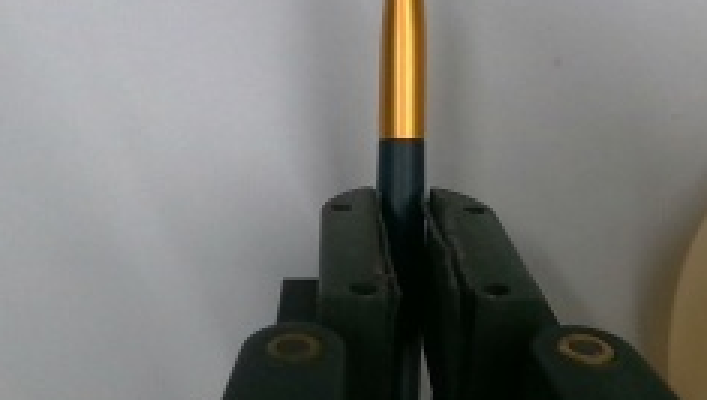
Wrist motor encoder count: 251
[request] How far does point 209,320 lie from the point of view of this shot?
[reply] 0.130 m
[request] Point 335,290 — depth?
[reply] 0.077 m
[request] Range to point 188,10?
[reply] 0.134 m
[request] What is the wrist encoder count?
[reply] 251
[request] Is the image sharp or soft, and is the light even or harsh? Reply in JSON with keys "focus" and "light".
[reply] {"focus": "soft", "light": "even"}
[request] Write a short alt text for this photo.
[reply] A slim, shiny gold and dark handle-like object is held upright against a pale grey background.
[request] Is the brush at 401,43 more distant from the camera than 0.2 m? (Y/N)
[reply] N
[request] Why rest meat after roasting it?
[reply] Resting lets the juices settle back into the meat, so fewer run out when it's carved.
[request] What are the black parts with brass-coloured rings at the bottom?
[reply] Parts of the robot's gripper
